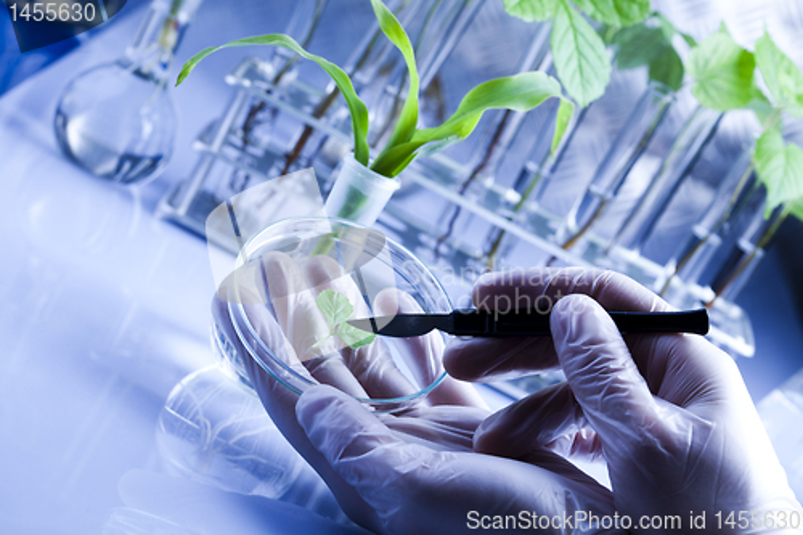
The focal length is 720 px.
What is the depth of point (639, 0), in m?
0.362
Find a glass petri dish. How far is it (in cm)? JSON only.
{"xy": [304, 323], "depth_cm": 32.7}
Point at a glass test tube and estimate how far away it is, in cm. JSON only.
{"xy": [667, 179], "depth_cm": 48.2}
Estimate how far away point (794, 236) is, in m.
0.531
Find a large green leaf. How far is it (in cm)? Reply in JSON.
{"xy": [472, 113], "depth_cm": 33.8}
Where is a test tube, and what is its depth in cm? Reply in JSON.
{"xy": [617, 163], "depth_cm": 47.0}
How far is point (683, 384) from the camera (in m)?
0.309
